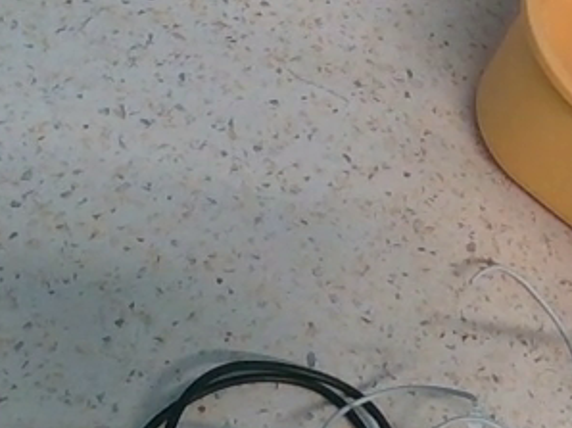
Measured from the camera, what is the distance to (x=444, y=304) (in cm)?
27.8

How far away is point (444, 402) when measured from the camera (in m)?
0.258

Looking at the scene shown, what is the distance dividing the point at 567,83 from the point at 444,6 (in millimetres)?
115

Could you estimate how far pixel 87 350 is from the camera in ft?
0.773

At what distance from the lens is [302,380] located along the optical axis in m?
0.245

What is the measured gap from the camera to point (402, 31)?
0.341 m

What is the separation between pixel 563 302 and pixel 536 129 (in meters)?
0.071

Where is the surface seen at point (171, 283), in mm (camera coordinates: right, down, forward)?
(-38, 23, 254)

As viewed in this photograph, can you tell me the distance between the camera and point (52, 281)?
0.244m

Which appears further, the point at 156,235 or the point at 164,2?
the point at 164,2

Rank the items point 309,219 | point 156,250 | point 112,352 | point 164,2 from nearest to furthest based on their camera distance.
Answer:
point 112,352 < point 156,250 < point 309,219 < point 164,2

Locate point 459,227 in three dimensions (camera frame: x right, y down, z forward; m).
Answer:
(0.070, 0.005, 0.297)

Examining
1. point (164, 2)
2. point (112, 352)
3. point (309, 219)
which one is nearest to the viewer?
point (112, 352)

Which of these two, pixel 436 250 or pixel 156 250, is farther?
pixel 436 250

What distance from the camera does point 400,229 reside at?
28.9 centimetres

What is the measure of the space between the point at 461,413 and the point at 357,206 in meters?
0.087

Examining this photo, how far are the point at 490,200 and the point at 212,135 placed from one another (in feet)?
0.382

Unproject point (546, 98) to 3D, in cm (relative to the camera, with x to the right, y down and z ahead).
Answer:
(9.3, -4.1, 26.6)

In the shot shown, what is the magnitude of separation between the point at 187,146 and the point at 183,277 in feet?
0.172

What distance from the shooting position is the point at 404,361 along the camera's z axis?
261 mm

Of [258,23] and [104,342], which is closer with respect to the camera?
[104,342]

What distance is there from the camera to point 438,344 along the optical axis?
0.880 feet

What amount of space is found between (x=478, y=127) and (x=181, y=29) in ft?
0.428
